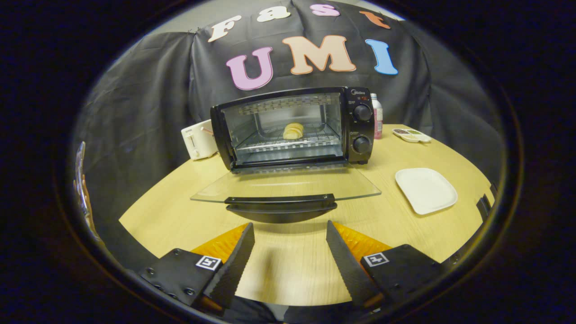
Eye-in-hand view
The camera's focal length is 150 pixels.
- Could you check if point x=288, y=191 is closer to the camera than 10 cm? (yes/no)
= no
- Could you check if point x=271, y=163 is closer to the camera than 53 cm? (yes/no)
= yes
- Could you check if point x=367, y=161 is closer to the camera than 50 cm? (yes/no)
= yes
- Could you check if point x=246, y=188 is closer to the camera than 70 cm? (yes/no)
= yes
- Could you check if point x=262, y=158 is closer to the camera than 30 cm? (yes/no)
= no
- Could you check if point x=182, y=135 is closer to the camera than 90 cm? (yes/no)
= yes
